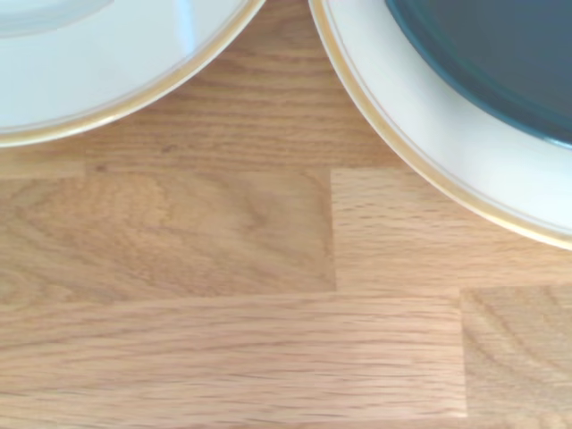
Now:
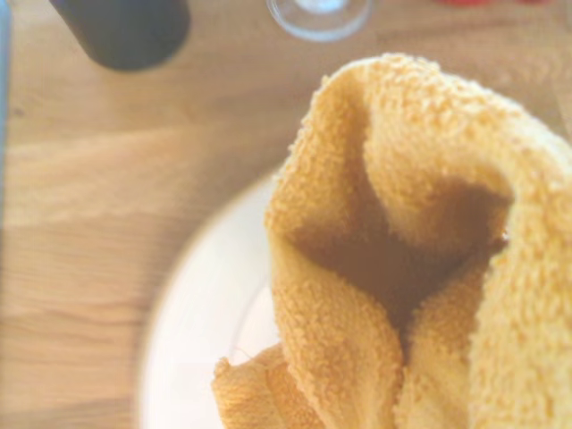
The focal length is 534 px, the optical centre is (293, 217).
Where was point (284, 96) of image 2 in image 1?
out of view
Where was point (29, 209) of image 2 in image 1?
out of view
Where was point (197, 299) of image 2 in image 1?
out of view
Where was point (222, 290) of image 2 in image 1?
out of view
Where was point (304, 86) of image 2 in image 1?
out of view
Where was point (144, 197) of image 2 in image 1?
out of view
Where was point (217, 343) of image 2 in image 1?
out of view
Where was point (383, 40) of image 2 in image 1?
out of view
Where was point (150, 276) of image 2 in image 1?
out of view
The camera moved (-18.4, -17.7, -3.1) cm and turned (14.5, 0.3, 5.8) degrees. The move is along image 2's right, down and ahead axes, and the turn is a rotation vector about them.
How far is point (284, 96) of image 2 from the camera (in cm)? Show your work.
Same point in image 1: out of view, so can't triangulate
Depth ≈ 32.9 cm
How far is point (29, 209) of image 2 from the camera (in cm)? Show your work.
Same point in image 1: out of view, so can't triangulate
Depth ≈ 30.9 cm
